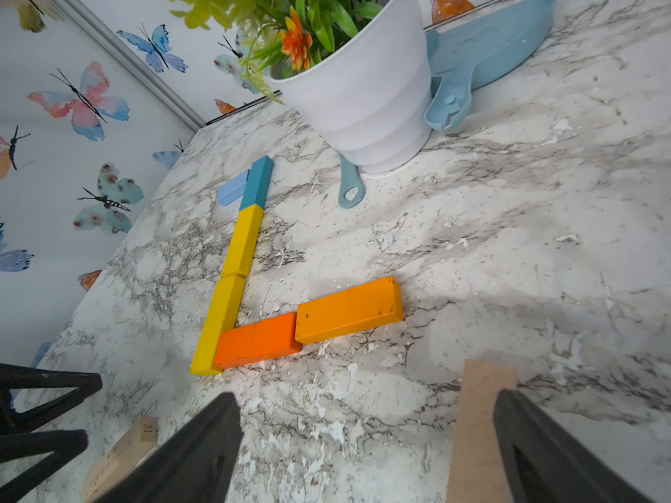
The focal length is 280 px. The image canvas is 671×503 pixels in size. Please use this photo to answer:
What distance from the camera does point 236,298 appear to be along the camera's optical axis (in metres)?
0.307

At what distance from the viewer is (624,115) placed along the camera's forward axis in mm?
171

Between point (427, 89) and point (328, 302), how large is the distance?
184 millimetres

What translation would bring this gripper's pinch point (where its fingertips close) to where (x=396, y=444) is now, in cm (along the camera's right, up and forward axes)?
(2.7, -5.5, 6.7)

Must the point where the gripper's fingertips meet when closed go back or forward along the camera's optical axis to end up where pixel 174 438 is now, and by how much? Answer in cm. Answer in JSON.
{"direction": "back", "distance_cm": 1.7}

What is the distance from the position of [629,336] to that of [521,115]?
0.565 feet

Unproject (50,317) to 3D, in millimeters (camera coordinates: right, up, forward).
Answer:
(-561, -122, 616)

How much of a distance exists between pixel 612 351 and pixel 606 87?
7.17 inches

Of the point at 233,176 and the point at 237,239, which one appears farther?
the point at 233,176

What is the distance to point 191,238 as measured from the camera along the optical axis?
1.487 feet

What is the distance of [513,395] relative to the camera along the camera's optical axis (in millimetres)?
89

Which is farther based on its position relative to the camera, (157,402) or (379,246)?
(157,402)

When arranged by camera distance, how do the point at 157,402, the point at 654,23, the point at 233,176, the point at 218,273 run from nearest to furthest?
the point at 654,23 < the point at 157,402 < the point at 218,273 < the point at 233,176

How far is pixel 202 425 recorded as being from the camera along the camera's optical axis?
0.083 m

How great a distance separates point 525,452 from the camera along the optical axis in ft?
0.255

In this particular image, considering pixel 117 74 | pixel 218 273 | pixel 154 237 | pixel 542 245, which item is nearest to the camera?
pixel 542 245

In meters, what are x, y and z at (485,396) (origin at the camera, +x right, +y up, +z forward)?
(0.077, -0.068, 0.136)

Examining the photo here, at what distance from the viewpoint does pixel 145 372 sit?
0.345m

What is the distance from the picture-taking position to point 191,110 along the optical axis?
0.758m

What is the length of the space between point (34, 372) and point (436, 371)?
1.023ft

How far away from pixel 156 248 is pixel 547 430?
0.570 meters

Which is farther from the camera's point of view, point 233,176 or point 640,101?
point 233,176

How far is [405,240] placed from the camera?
0.741 feet

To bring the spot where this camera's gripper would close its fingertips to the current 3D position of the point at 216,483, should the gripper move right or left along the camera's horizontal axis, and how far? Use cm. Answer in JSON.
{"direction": "left", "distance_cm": 4.5}

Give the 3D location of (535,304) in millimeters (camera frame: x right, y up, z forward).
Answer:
(117, -28, 153)

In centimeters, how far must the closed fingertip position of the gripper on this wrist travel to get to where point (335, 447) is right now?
11.0

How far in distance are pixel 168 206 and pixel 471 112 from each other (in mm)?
559
